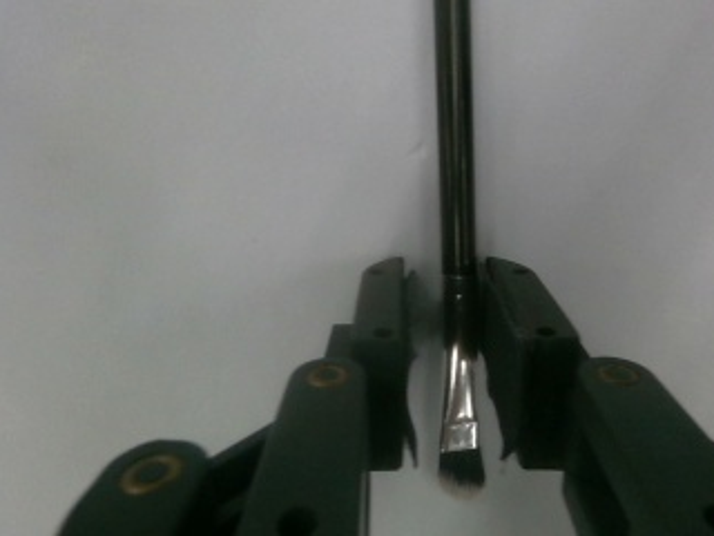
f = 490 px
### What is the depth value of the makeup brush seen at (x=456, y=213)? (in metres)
0.099

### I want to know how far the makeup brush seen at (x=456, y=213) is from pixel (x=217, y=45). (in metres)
0.060

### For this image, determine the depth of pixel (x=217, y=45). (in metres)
0.101

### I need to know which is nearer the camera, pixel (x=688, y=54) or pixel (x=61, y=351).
pixel (x=688, y=54)

